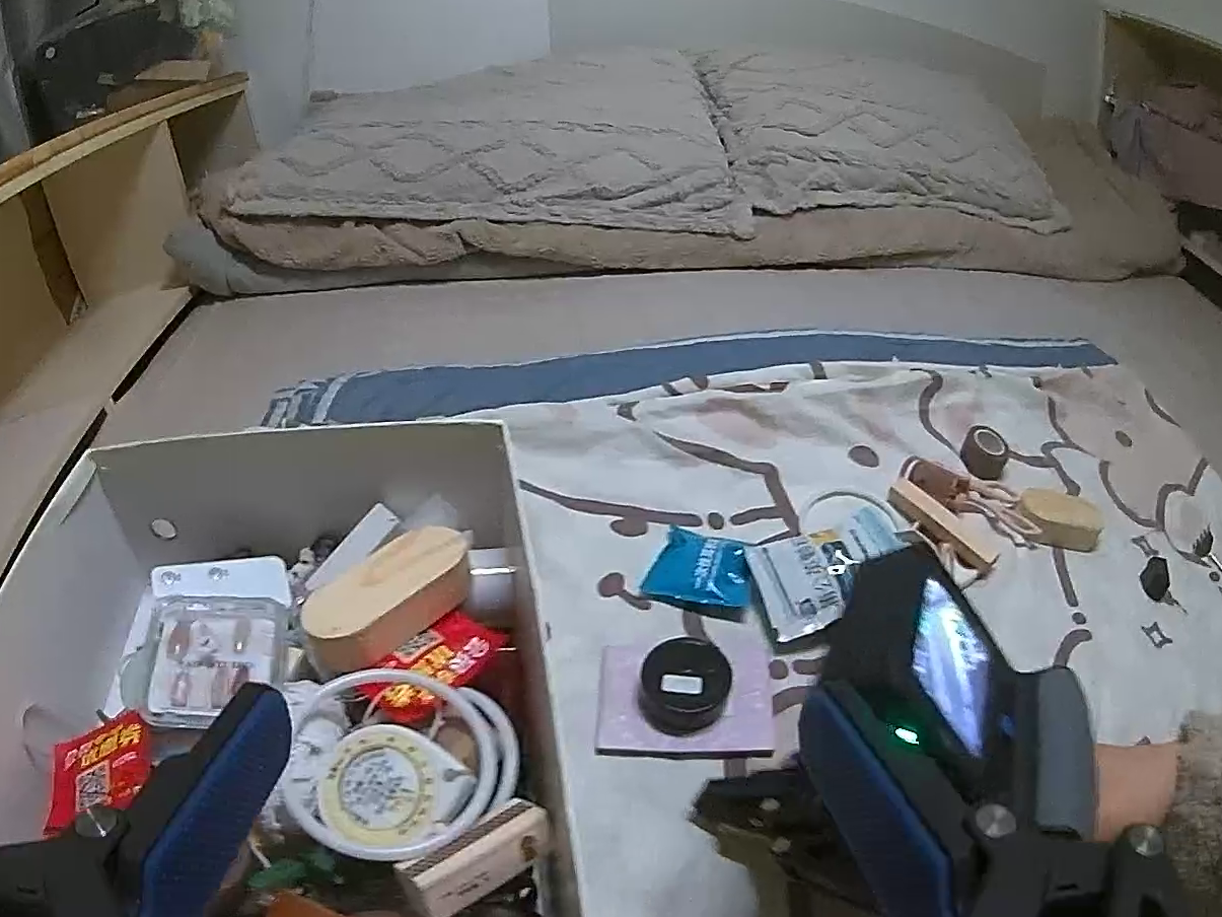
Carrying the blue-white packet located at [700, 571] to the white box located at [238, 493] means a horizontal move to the left in the frame.
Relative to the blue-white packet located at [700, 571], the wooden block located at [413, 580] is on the left in the image.
